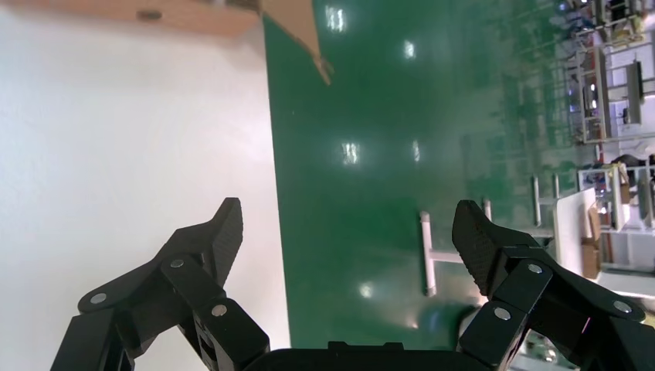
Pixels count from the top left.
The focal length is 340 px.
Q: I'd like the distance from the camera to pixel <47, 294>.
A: 9.2 inches
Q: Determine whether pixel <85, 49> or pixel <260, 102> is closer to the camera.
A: Pixel <85, 49>
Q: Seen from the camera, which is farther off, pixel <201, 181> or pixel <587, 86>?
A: Pixel <587, 86>
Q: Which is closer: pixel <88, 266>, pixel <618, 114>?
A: Pixel <88, 266>
